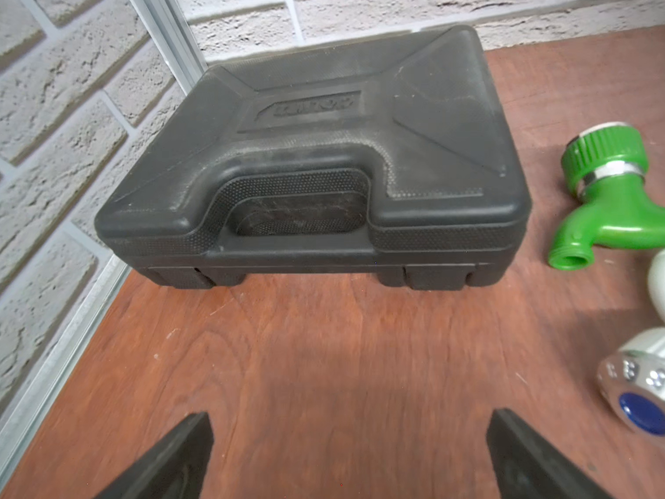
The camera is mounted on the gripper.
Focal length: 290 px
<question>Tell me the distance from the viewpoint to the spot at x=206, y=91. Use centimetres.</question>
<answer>22.8 centimetres</answer>
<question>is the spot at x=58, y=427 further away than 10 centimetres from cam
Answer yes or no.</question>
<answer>yes</answer>
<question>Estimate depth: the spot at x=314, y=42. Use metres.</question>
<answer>0.367 metres</answer>
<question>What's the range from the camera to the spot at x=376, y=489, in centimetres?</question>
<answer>12.5 centimetres</answer>
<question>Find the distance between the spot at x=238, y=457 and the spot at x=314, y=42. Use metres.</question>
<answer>0.402 metres</answer>
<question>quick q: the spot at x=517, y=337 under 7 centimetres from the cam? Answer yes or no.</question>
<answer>no</answer>
